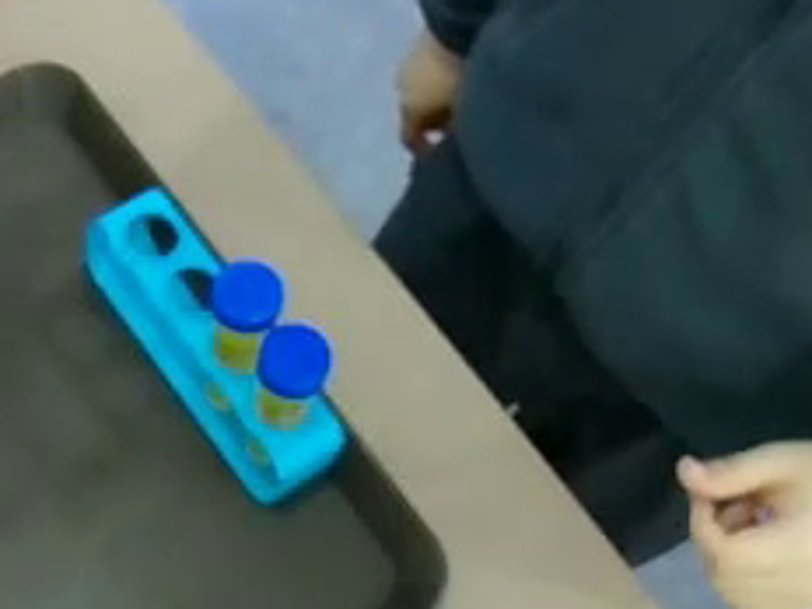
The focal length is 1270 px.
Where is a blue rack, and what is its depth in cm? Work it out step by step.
Position in the image: (152, 264)
Endpoints: (112, 211), (311, 477)
Span in the image = √((311 - 112)² + (477 - 211)²) = 332 px
Real span ≈ 17.4 cm
Depth = focal length × real span / span in the image = 1270 × 17.4 / 332 = 66.6 cm
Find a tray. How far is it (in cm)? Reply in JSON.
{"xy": [19, 551], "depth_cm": 63.8}
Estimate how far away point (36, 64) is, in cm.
72.8
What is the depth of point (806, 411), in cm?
67.5
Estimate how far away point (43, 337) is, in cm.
68.6
